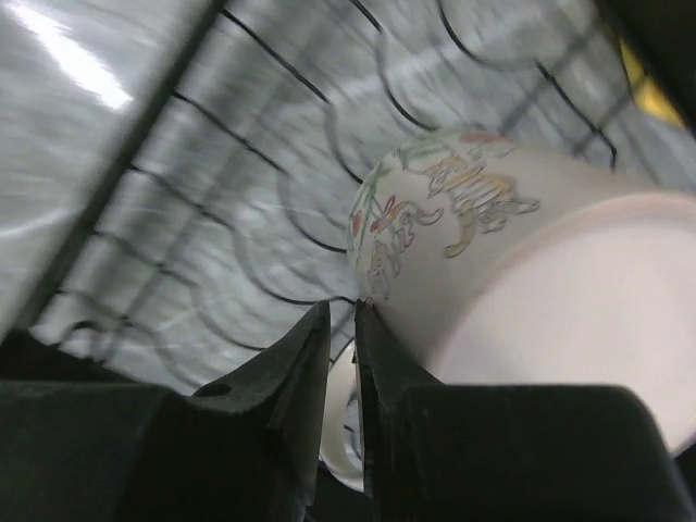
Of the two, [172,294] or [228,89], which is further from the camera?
[172,294]

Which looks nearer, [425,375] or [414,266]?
[425,375]

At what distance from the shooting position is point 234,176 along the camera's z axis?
0.209 meters

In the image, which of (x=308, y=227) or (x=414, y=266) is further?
(x=308, y=227)

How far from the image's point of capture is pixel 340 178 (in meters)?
0.218

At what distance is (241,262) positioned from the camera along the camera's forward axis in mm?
229

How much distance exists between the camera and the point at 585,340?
10.4 centimetres

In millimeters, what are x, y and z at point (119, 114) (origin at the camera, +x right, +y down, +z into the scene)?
(-106, -65, 190)

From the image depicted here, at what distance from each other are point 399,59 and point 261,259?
122 mm

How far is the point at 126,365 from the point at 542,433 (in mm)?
263

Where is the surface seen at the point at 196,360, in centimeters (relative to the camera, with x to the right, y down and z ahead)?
(-9.4, 6.0, 25.0)

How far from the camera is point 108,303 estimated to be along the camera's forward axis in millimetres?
227

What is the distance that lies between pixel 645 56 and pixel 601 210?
143mm

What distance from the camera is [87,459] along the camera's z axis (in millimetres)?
30

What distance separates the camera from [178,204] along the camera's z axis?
210 mm

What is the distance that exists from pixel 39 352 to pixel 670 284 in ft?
0.798

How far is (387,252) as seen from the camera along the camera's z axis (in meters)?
0.134

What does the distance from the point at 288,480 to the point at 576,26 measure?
0.231 m

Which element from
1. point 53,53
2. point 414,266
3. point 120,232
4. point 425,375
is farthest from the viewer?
point 120,232

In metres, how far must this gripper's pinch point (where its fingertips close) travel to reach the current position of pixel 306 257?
0.089

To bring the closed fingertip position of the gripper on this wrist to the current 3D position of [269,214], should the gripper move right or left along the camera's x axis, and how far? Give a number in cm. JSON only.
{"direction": "left", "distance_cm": 4.0}

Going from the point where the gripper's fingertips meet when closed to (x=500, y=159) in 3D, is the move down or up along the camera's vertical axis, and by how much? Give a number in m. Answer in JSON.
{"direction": "up", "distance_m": 0.049}

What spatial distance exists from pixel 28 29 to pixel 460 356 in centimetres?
20.8

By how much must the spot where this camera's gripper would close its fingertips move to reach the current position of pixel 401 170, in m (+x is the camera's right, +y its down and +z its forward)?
(0.023, -0.052, 0.013)

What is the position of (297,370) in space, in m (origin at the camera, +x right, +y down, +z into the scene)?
(-0.012, 0.023, 0.087)

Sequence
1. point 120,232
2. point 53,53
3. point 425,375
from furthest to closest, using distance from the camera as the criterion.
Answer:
point 120,232
point 53,53
point 425,375

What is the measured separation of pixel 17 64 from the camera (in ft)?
0.578
